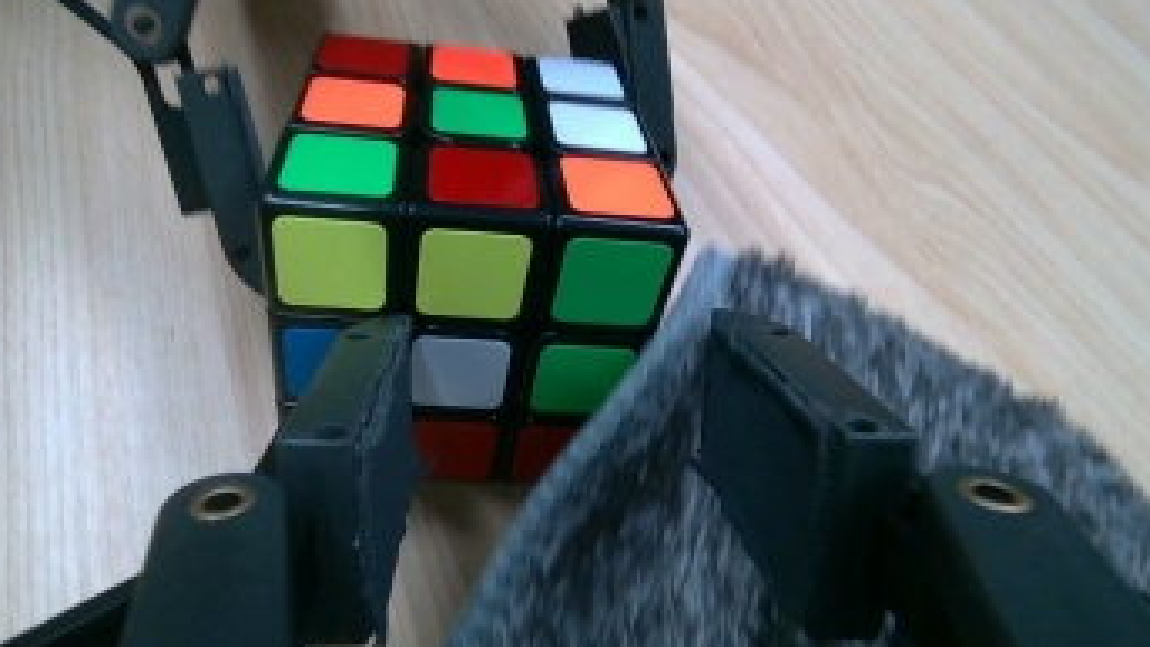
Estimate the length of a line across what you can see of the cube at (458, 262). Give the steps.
Actual size ≈ 5.1 cm
Endpoints: (266, 245), (670, 281)
Size in pixels = sqrt((670 - 266)^2 + (281 - 245)^2) = 406 px
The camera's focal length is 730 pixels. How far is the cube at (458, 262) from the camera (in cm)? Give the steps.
Distance = focal length * actual size / size in pixels = 730 * 5.1 / 406 = 9.2 cm
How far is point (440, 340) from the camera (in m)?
0.098
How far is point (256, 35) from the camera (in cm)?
20.6
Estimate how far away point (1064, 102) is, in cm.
24.2
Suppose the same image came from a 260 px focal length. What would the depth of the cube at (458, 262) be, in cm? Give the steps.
Distance = focal length * actual size / size in pixels = 260 * 5.1 / 406 = 3.3 cm
